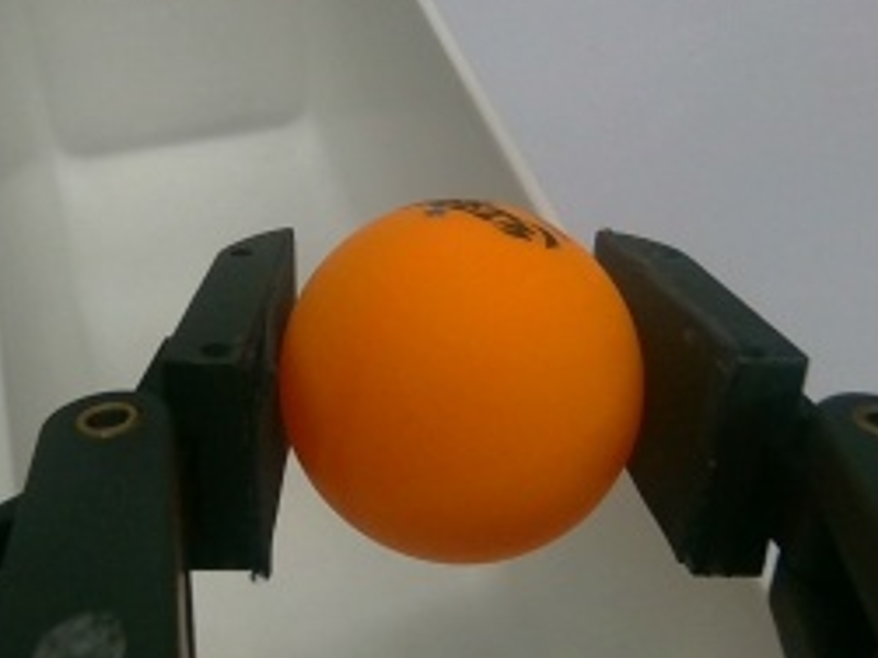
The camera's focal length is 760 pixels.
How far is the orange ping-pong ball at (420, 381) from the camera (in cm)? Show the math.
True span ≈ 4.0 cm
Opposite edges: (281, 381), (641, 381)
Span in the image = 641 - 281 = 360 px
Distance = focal length · true span / span in the image = 760 · 4.0 / 360 = 8.4 cm
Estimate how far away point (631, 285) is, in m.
0.094
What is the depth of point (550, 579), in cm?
17.2
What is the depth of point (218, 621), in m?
0.185
